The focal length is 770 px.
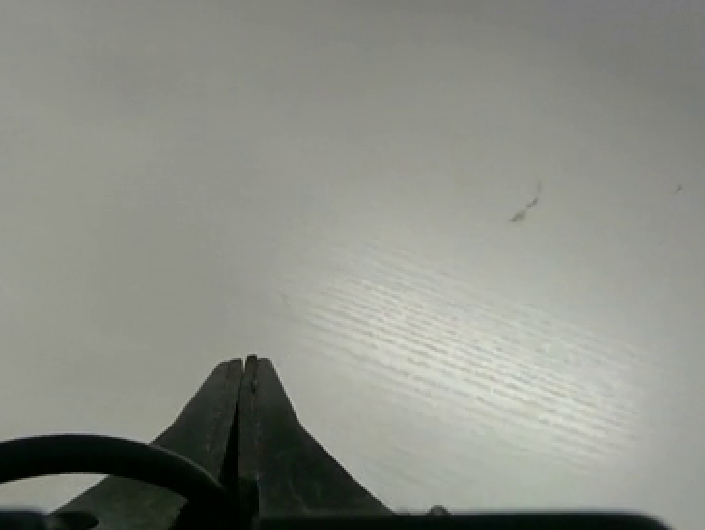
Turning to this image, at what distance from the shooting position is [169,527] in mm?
69

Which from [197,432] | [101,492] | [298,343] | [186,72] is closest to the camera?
[101,492]

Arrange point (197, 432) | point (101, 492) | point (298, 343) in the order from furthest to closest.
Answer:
point (298, 343) > point (197, 432) > point (101, 492)

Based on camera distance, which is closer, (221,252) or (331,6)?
(221,252)

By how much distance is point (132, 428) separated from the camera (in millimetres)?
344

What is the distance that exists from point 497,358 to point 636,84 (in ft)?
0.54

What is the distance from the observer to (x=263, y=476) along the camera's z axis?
8.7 centimetres

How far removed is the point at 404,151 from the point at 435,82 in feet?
0.14

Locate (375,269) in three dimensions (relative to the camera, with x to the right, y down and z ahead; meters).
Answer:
(0.010, 0.002, 0.373)

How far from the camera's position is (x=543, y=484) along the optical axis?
0.36 meters

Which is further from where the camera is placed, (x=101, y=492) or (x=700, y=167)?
(x=700, y=167)

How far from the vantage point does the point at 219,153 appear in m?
0.38

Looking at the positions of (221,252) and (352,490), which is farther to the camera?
(221,252)

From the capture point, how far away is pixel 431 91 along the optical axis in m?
0.40

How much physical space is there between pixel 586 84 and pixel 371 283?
0.15 meters

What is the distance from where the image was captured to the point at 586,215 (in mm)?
391

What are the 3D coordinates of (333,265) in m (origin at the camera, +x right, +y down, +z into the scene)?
(-0.010, 0.001, 0.371)

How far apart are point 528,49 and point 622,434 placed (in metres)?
0.20

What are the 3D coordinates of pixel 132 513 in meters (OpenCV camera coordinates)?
(-0.022, 0.025, 0.074)

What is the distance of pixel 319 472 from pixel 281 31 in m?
0.34

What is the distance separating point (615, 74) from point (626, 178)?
5.7 cm

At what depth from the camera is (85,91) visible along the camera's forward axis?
37.6cm

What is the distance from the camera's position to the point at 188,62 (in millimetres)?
385
